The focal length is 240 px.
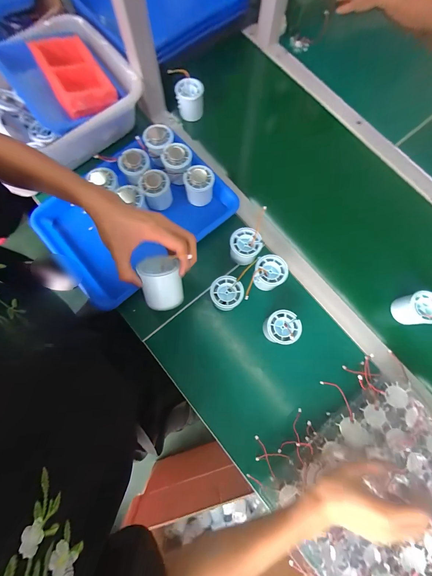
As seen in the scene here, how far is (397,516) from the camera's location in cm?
24.4

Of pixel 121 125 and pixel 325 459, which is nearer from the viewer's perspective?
pixel 325 459

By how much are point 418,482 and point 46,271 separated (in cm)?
69.8

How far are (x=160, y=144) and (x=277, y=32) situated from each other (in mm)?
471

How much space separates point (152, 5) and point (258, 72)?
0.385 m

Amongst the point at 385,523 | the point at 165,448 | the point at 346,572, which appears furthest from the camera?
the point at 165,448

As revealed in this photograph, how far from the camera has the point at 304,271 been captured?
0.463 m

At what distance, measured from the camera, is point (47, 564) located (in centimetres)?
17.0

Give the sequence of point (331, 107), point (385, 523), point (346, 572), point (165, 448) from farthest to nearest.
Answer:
point (165, 448) > point (331, 107) > point (346, 572) > point (385, 523)

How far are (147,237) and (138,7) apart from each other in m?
0.414

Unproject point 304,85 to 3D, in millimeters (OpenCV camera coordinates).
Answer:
(210, -480, 571)

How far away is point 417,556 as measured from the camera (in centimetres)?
31.2

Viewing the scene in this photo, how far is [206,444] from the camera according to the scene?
102.2 centimetres

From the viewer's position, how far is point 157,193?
441 mm

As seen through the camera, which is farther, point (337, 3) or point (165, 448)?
point (165, 448)

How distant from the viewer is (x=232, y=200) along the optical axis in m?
0.470

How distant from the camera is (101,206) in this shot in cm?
28.5

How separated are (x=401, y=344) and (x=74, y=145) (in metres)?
0.793

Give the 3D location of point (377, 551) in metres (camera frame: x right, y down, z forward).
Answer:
(0.227, 0.370, 0.321)

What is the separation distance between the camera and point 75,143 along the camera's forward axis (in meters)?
0.445

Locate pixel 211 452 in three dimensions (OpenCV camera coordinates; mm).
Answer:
(-19, 657, 927)

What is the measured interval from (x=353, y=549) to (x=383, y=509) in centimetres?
15.2

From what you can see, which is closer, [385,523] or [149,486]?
[385,523]
